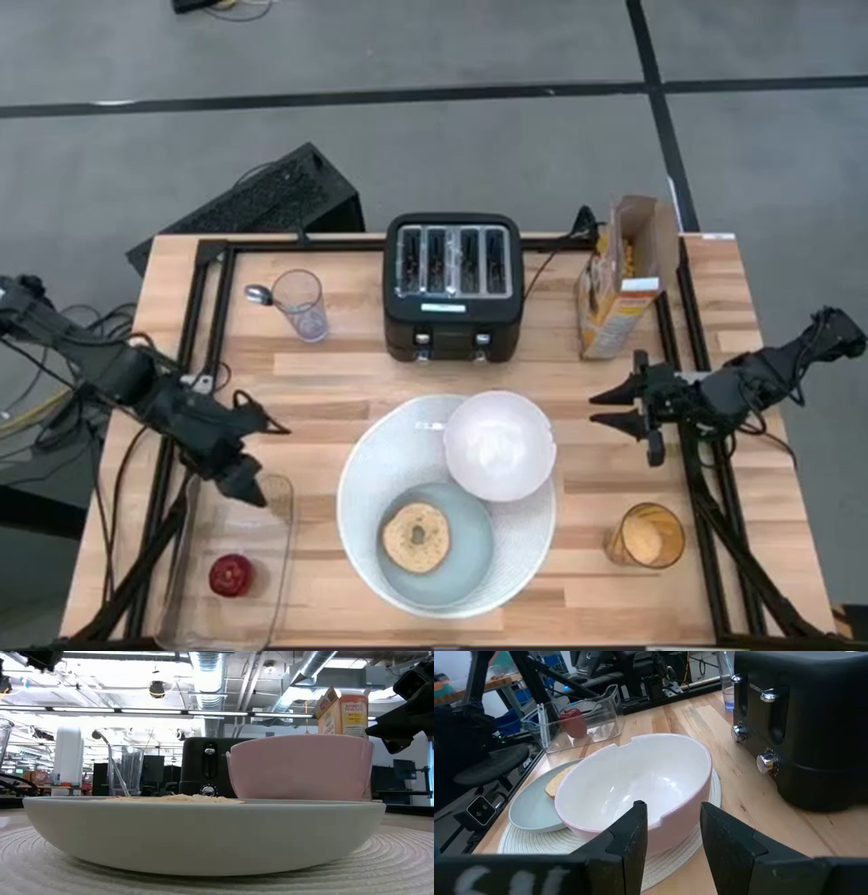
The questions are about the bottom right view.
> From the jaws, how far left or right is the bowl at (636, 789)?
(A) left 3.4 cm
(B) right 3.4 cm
A
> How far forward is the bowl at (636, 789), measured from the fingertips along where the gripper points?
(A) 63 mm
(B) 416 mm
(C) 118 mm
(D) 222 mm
D
